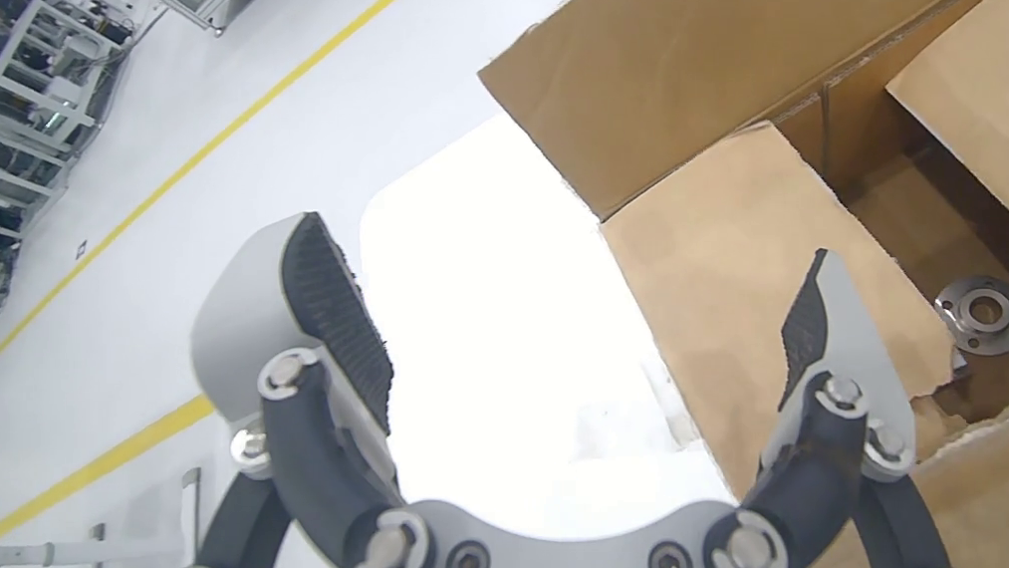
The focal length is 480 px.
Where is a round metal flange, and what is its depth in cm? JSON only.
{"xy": [980, 318], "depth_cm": 32.4}
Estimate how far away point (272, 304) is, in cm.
8.3
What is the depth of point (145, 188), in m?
2.626
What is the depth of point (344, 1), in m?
2.277
